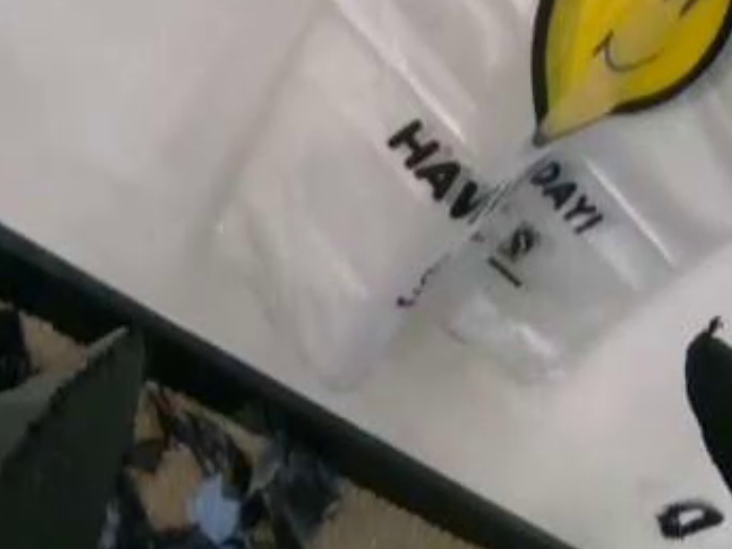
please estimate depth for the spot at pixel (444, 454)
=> 58.8 centimeters
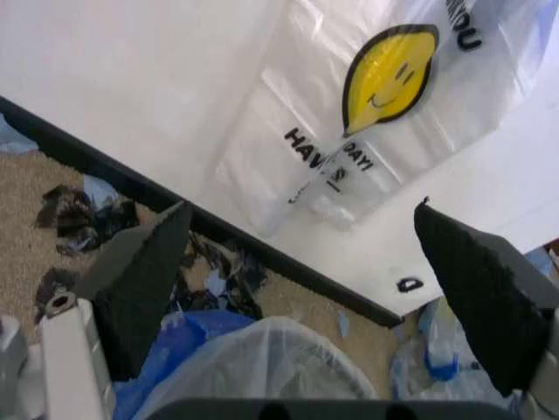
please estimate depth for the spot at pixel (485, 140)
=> 41.1 centimeters
